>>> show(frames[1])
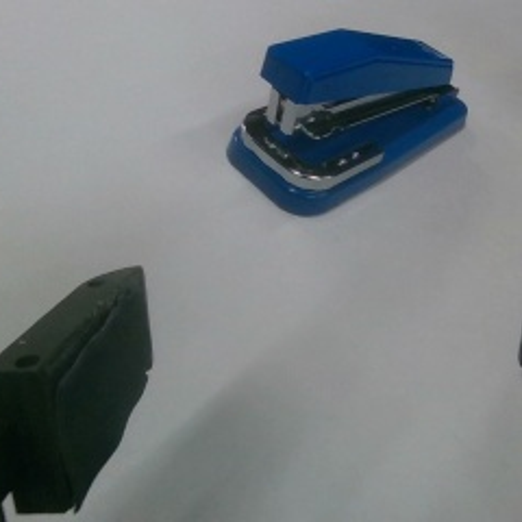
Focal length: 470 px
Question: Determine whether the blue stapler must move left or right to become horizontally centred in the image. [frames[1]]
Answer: left

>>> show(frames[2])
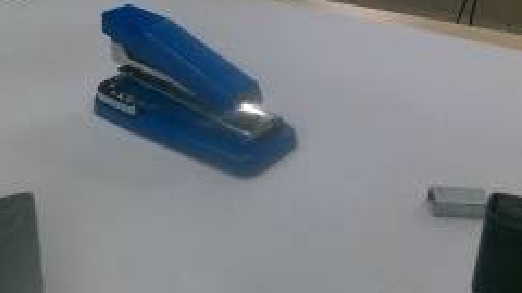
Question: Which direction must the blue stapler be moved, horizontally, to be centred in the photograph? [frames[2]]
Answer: right

